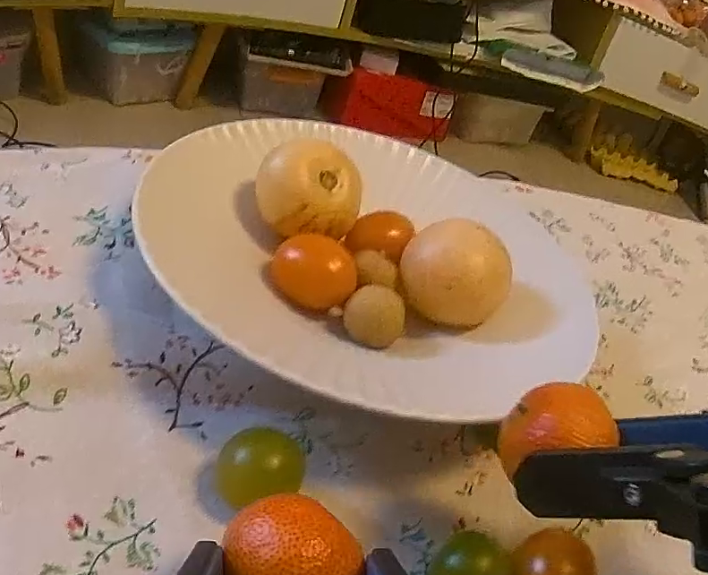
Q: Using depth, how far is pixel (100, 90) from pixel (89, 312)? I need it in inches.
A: 38.8 inches.
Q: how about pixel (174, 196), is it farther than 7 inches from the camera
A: Yes.
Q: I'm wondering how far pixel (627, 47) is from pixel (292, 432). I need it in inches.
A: 50.4 inches.
